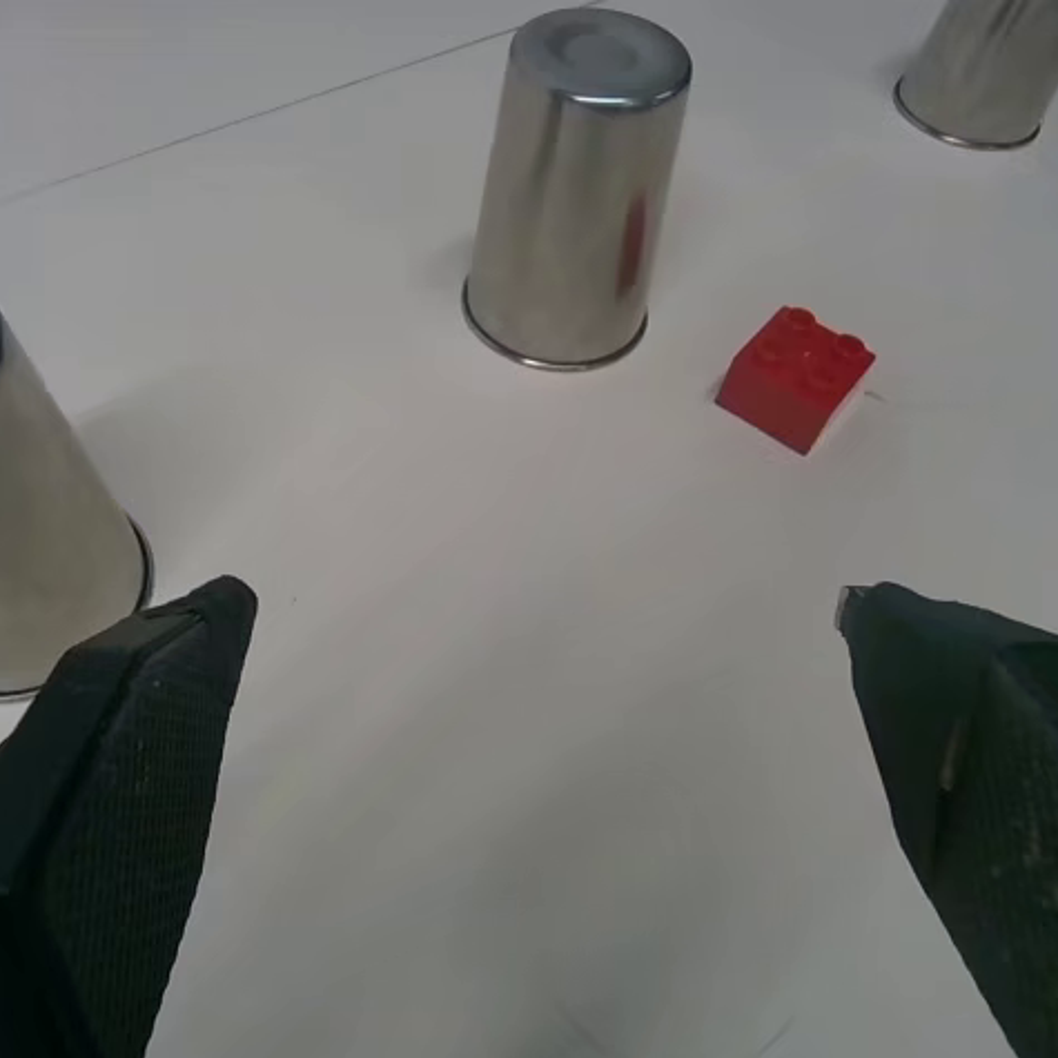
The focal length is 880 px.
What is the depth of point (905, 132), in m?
0.36
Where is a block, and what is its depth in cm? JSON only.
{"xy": [798, 373], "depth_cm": 25.3}
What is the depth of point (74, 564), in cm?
19.8
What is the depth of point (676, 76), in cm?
22.2
